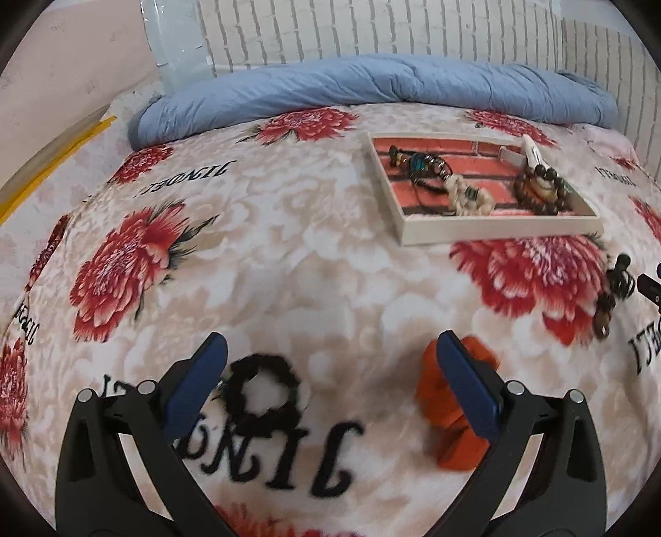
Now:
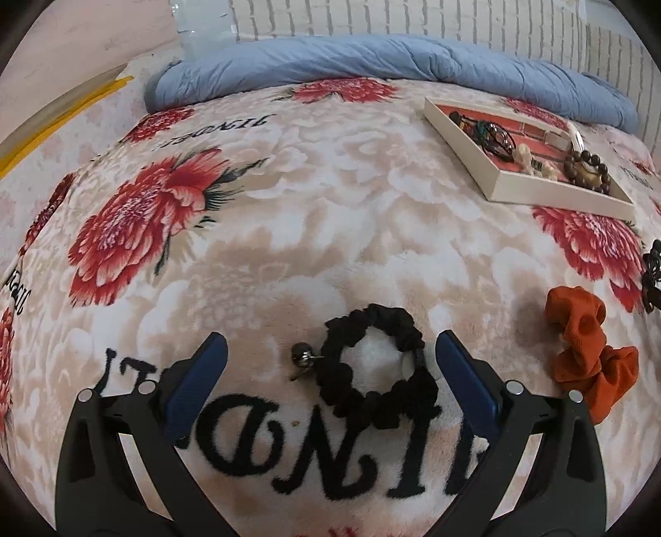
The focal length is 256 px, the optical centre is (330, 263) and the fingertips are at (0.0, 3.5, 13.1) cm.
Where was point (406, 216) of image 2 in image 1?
[309, 274]
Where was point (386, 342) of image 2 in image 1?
[273, 379]
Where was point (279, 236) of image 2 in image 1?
[214, 294]
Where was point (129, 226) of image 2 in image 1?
[115, 277]
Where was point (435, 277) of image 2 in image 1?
[320, 329]
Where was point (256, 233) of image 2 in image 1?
[199, 292]
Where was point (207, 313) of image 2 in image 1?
[165, 352]
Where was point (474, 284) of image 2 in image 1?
[357, 334]
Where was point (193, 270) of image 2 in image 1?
[159, 319]
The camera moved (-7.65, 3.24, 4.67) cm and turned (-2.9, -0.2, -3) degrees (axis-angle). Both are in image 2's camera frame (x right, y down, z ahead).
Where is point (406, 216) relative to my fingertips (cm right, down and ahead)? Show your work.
Match in image 1: (309, 274)
Lens distortion: small
Corrected for the turn = (309, 274) rotated by (2.9, 0.2, 3) degrees = (310, 260)
Parallax in x = 310 − 406 = -96 px
Pixels from centre = 310 − 330 = -20 px
Depth = (focal length × move right − pixels from centre × move ahead) / parallax = (256 × (-7.65) − (-20) × 4.67) / (-96) = (-1958.4 − (-93.4)) / (-96) = -1865 / (-96) = 19.4 cm
Right of the camera ≈ 6.1 cm
Down from the camera ≈ -3.7 cm
From the fingertips = (right, down, depth) − fingertips = (6.1, -3.7, 19.4) − (0.0, 3.5, 13.1) = (6.1, -7.2, 6.3) cm
Would closing now pinch that exact spot? no
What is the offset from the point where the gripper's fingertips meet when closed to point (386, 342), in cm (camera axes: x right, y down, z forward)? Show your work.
Match in image 1: (273, 379)
Lens distortion: too large to triangulate
Depth by eye ≈ 13.1 cm
Right of the camera ≈ 3.0 cm
Down from the camera ≈ 4.3 cm
From the fingertips = (right, down, depth) − fingertips = (3.0, 4.3, 13.1) − (0.0, 3.5, 13.1) = (3.0, 0.8, 0.0) cm
Would closing now pinch that exact spot? maybe
